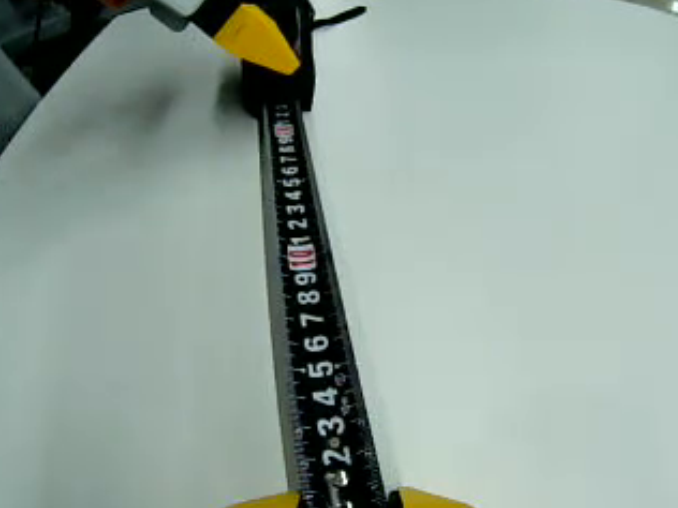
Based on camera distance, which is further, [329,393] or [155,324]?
[155,324]

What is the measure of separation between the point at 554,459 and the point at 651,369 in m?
0.062

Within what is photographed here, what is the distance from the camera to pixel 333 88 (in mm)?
301

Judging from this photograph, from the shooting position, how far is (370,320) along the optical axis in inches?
6.71

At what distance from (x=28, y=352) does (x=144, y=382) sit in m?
0.063

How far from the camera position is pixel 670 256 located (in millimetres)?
189

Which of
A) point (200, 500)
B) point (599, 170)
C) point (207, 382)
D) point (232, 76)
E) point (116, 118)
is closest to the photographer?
point (200, 500)

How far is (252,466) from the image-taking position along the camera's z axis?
5.21 inches

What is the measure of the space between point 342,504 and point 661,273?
18.3 centimetres

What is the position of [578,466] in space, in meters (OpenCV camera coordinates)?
(0.080, 0.071, 0.125)

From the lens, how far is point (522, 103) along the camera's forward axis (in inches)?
11.38

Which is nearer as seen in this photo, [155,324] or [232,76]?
[155,324]

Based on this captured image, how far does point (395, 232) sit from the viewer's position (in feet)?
0.665

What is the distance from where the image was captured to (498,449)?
133mm

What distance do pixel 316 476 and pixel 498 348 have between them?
0.085m

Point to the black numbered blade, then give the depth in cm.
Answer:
[303, 303], 16.4 cm

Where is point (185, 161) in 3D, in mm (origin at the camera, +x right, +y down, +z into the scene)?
(-88, -53, 248)

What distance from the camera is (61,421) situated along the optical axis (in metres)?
0.140
